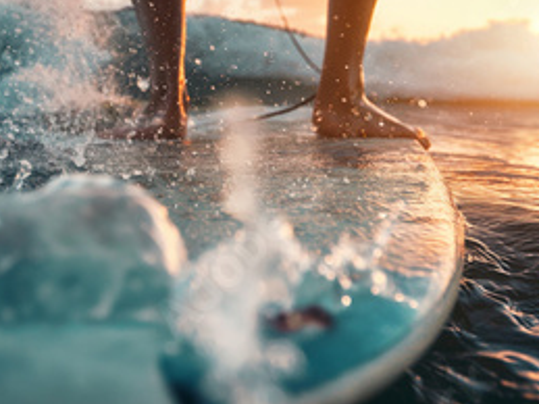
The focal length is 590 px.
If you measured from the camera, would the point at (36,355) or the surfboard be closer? The point at (36,355)
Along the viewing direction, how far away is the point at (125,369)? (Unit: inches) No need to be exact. Around 22 in
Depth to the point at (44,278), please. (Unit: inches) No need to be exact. Around 23 in
